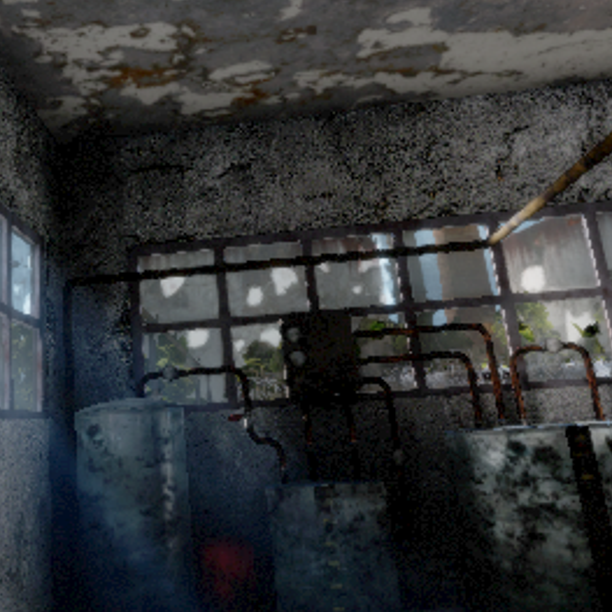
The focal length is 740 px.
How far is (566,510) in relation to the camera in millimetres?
8882

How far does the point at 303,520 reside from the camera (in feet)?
31.4

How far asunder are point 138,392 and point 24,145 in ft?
12.2

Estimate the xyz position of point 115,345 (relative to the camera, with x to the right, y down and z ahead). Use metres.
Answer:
(-2.85, 0.57, 10.74)

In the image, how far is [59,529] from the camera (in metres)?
9.73

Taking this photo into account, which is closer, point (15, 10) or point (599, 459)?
point (15, 10)

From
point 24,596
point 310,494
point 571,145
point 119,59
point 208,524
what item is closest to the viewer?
point 24,596

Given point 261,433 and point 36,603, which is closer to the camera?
point 36,603

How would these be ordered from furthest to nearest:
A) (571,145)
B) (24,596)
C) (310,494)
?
(571,145), (310,494), (24,596)

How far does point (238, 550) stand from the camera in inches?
379

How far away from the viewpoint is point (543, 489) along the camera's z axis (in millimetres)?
8940

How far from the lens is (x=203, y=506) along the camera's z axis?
413 inches

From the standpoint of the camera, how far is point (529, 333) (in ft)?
156

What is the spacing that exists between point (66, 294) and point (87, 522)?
3.05m

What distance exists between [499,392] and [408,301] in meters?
1.63

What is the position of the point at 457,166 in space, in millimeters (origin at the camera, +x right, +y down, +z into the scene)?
(2086, -2101, 11460)

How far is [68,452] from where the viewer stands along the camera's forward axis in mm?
9870

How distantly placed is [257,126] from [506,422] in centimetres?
537

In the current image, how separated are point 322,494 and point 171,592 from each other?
7.05 ft

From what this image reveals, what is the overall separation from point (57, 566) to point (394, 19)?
8000 millimetres

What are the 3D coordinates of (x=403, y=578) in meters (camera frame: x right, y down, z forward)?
(1.10, 3.43, 10.55)

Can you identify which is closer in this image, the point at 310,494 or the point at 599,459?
the point at 599,459

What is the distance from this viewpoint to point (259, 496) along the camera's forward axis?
10.6 metres
